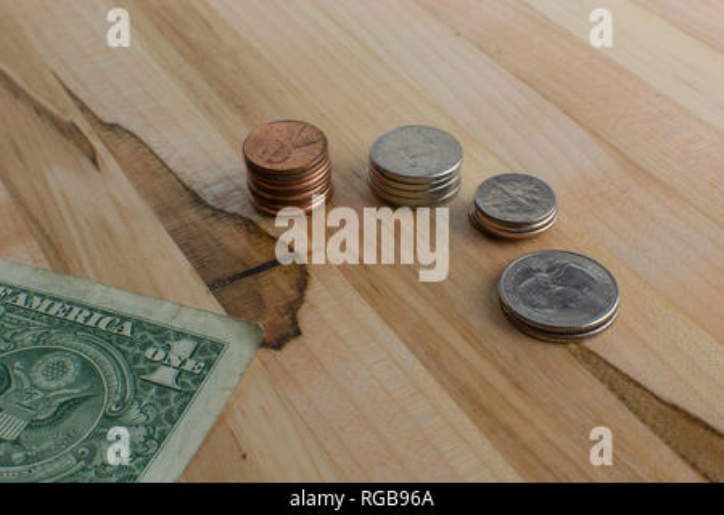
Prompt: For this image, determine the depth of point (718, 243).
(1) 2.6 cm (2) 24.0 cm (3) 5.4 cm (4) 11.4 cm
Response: (2) 24.0 cm

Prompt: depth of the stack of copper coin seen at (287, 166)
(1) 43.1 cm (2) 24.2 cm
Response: (2) 24.2 cm

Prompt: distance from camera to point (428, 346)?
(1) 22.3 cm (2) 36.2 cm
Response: (1) 22.3 cm

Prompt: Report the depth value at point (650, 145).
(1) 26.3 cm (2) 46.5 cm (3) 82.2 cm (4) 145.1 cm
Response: (1) 26.3 cm

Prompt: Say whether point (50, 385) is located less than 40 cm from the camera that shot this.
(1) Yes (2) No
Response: (1) Yes

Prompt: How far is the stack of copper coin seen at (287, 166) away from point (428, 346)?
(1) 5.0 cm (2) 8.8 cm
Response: (1) 5.0 cm

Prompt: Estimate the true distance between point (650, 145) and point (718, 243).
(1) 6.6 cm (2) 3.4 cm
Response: (2) 3.4 cm

